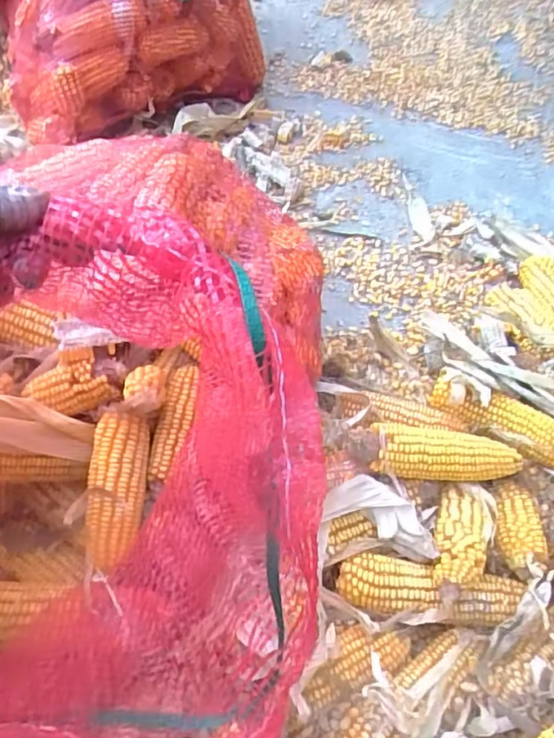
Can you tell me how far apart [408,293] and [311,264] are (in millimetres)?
242

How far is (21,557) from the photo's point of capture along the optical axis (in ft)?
1.631

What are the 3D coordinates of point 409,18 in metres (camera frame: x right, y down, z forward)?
(0.288, -0.762, 1.253)

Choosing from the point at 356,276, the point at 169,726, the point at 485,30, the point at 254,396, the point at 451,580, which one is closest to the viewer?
the point at 254,396

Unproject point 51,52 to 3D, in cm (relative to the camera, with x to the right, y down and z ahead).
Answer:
(-30.0, -42.2, 77.0)

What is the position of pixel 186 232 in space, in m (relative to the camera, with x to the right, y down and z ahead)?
(-0.044, -0.067, 0.282)

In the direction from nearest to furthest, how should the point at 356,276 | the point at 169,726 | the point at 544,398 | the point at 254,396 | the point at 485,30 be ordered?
the point at 254,396, the point at 169,726, the point at 544,398, the point at 356,276, the point at 485,30

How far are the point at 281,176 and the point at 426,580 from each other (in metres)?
0.608

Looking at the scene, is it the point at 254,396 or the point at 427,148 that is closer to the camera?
the point at 254,396

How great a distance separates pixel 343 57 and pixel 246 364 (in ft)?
3.457

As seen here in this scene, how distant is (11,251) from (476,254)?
2.101 feet

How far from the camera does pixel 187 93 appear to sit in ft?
3.047

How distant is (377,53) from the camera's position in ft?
3.723

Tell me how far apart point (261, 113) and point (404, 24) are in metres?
0.525

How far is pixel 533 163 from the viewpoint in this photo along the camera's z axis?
90.6 centimetres

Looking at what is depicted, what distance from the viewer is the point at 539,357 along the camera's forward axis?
63.8 centimetres

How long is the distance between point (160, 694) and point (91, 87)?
765 mm

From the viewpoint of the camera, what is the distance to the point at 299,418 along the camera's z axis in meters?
0.277

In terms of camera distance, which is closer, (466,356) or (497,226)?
(466,356)

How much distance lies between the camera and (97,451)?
1.595 ft

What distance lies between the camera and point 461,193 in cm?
86.8

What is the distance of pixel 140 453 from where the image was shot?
19.37 inches
